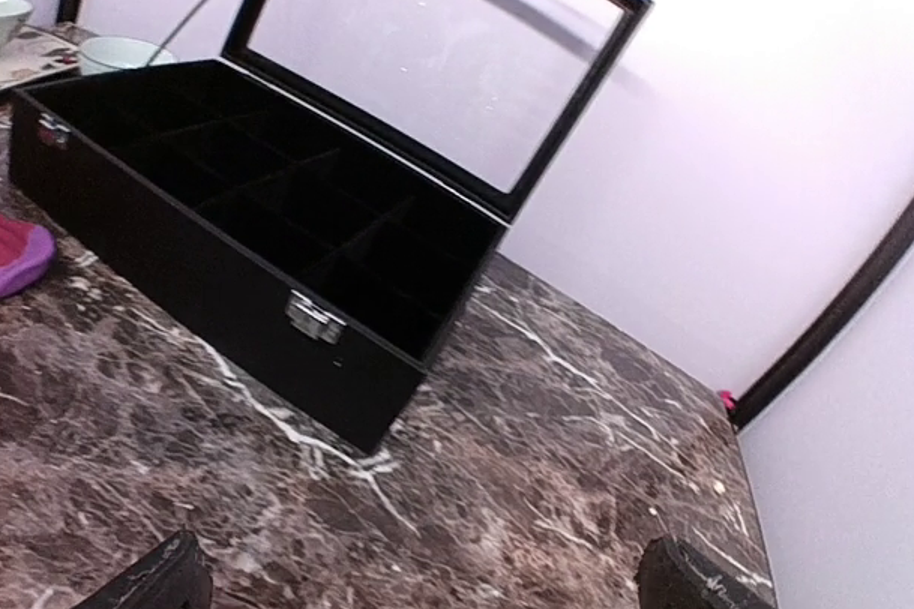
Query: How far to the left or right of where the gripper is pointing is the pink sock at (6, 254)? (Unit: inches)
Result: left 10.5 inches
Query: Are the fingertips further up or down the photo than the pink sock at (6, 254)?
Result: down
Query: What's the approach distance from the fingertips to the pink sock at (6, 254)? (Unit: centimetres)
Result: ~17.6 centimetres
